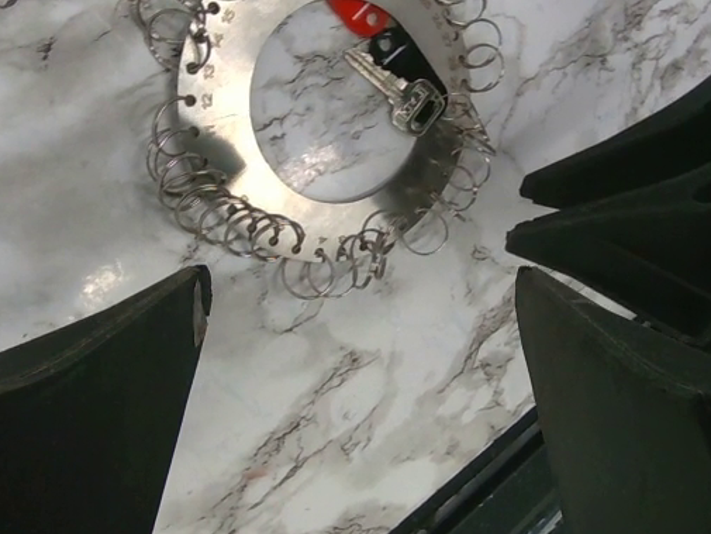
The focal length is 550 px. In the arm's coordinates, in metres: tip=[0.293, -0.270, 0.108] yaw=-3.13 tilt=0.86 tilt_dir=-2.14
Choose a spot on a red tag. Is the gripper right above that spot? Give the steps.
Red tag: at (366, 20)
Spot straight below the gripper: (248, 220)
Offset right in the picture: about 0.055 m
Offset up in the picture: about 0.081 m
Picture right, in the arm's axes = (cos(yaw), sin(yaw)) = (cos(-3.13), sin(-3.13)) = (-1.000, -0.012)
Picture up, in the arm's axes = (-sin(yaw), cos(yaw)) = (0.012, -1.000)
Move = offset right * picture right + offset up * picture up = 0.055 * (-1.000, -0.012) + 0.081 * (0.012, -1.000) = (-0.054, -0.082) m
New position = tip + move = (0.293, -0.270) + (-0.054, -0.082) = (0.239, -0.352) m
Length of the move = sqrt((-0.054)^2 + (-0.082)^2) = 0.098 m
Lined up (within 0.02 m)? 0.098 >= 0.02, so no
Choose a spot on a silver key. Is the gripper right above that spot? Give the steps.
Silver key: at (416, 100)
Spot straight below the gripper: (248, 220)
Offset right in the picture: about 0.080 m
Offset up in the picture: about 0.047 m
Picture right, in the arm's axes = (cos(yaw), sin(yaw)) = (cos(-3.13), sin(-3.13)) = (-1.000, -0.012)
Picture up, in the arm's axes = (-sin(yaw), cos(yaw)) = (0.012, -1.000)
Move = offset right * picture right + offset up * picture up = 0.080 * (-1.000, -0.012) + 0.047 * (0.012, -1.000) = (-0.079, -0.048) m
New position = tip + move = (0.293, -0.270) + (-0.079, -0.048) = (0.214, -0.318) m
Length of the move = sqrt((-0.079)^2 + (-0.048)^2) = 0.092 m
Lined up (within 0.02 m)? 0.092 >= 0.02, so no
